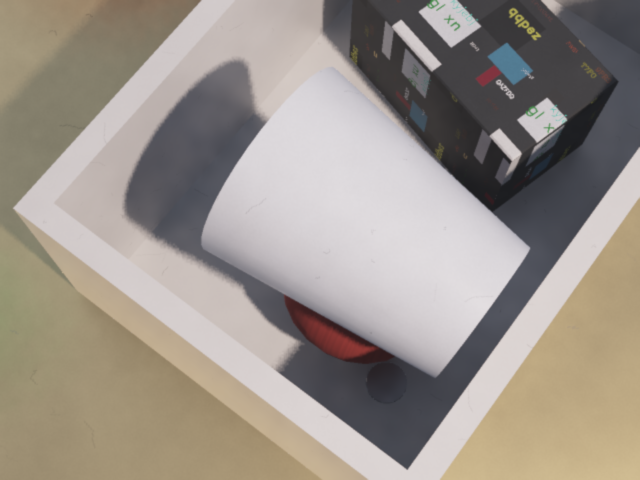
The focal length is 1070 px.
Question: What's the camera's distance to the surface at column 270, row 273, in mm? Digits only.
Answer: 409

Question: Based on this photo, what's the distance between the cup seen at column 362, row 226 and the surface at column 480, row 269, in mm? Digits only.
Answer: 46

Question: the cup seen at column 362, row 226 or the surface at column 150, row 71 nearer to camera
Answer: cup seen at column 362, row 226

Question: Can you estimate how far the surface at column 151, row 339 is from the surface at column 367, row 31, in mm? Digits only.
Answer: 188

